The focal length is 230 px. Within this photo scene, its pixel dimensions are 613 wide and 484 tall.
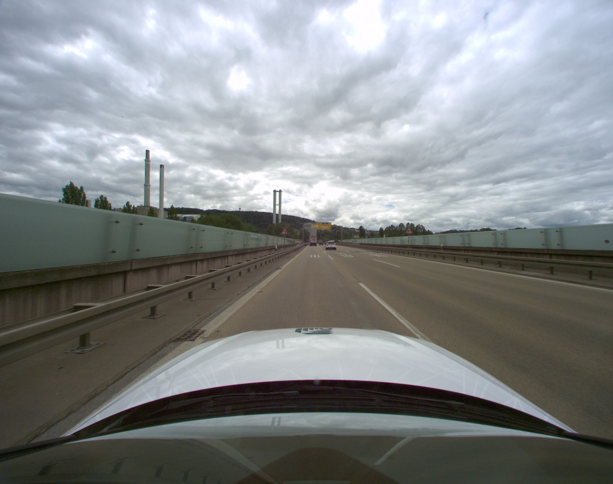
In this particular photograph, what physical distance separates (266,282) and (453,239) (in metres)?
16.1

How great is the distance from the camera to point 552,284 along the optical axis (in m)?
7.83

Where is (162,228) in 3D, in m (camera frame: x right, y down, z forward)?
(-3.97, -0.32, 6.13)

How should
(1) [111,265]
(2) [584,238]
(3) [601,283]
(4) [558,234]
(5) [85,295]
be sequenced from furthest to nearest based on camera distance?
1. (4) [558,234]
2. (2) [584,238]
3. (3) [601,283]
4. (1) [111,265]
5. (5) [85,295]

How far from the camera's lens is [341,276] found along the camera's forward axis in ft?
33.0

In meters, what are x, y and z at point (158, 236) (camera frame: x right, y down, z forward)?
(-3.94, -0.11, 5.93)

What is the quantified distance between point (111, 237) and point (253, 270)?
7.27m

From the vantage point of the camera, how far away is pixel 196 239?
7857mm

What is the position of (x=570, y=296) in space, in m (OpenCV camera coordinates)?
(6.89, 1.48, 6.10)

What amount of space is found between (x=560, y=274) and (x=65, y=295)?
15.5m

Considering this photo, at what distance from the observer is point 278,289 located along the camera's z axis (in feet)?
24.7

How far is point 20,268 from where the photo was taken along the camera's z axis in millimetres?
3182

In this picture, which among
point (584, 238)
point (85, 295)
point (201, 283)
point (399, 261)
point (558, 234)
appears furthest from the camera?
point (399, 261)

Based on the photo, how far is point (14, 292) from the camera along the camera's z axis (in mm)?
3129

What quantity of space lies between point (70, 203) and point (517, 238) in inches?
3644

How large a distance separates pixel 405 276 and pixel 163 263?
9.02 meters

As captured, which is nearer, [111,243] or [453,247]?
[111,243]

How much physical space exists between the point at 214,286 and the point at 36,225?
4279 mm

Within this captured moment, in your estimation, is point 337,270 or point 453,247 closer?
point 337,270

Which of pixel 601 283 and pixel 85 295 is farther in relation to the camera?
pixel 601 283

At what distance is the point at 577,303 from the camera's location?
216 inches

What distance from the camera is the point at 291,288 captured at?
25.0 feet

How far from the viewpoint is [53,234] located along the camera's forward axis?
3.58m
